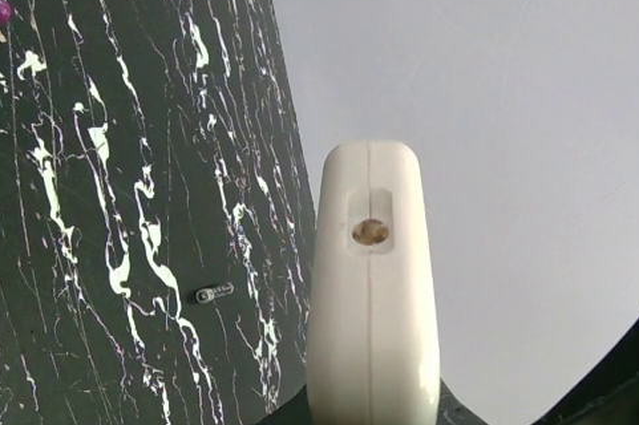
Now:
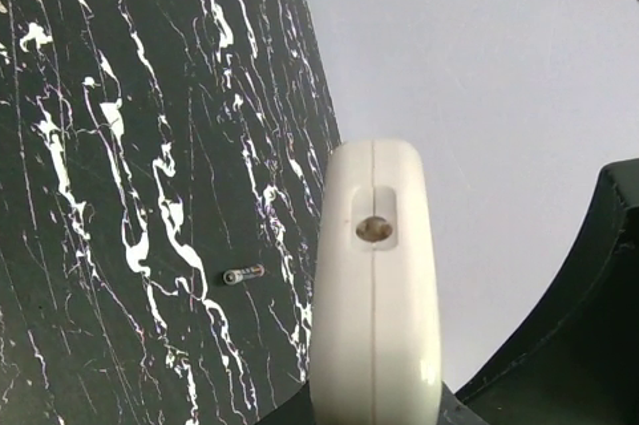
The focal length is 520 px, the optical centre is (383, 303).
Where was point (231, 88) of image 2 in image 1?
[206, 108]
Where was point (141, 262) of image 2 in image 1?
[122, 283]
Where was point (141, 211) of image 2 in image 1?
[123, 234]
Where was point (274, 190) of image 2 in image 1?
[242, 208]
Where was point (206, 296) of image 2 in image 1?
[180, 315]
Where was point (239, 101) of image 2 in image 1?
[213, 121]
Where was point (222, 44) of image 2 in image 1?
[198, 64]
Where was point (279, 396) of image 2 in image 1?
[244, 410]
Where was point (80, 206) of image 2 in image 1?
[69, 231]
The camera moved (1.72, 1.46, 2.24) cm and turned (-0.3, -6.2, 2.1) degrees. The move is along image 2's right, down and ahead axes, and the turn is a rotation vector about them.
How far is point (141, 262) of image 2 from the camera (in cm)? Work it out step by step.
In image 1: (122, 283)
Lens distortion: small
Corrected for the turn = (122, 283) rotated by (0.3, 6.2, -2.1) degrees = (188, 289)
Parallax in x = 188 - 141 = 47 px
Pixels from centre = 188 - 383 = -195 px
Depth = (focal length × move right - pixels from centre × move ahead) / parallax = (520 × 1.72 - (-195) × 2.24) / 47 = (894.4 - (-436.8)) / 47 = 1331.2 / 47 = 28.3 cm
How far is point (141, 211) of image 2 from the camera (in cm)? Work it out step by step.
In image 1: (123, 234)
Lens distortion: small
Corrected for the turn = (123, 234) rotated by (0.3, 6.2, -2.1) degrees = (188, 243)
Parallax in x = 188 - 141 = 47 px
Pixels from centre = 188 - 383 = -195 px
Depth = (focal length × move right - pixels from centre × move ahead) / parallax = (520 × 1.72 - (-195) × 2.24) / 47 = (894.4 - (-436.8)) / 47 = 1331.2 / 47 = 28.3 cm
